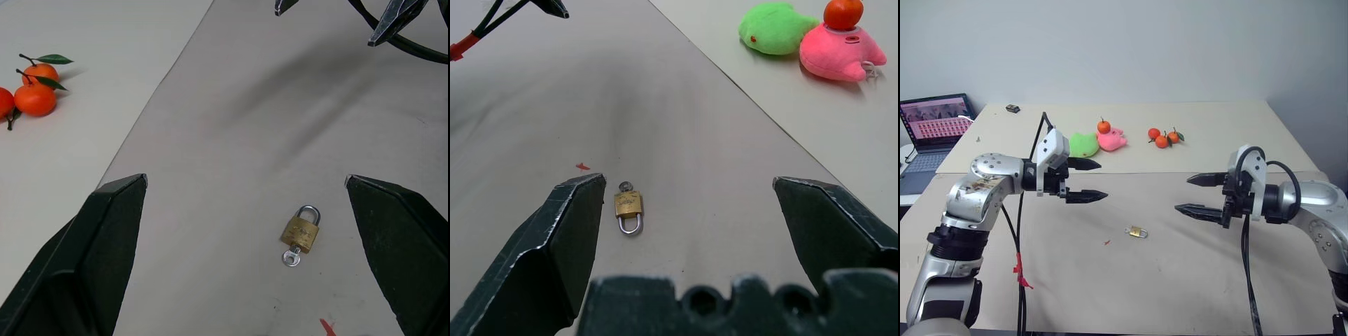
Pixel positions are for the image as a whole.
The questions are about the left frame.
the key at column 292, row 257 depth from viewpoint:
23.5 cm
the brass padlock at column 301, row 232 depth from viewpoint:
23.9 cm
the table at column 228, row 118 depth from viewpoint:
34.0 cm
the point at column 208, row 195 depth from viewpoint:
27.5 cm
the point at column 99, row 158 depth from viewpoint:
31.3 cm
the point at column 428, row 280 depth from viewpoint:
6.6 cm
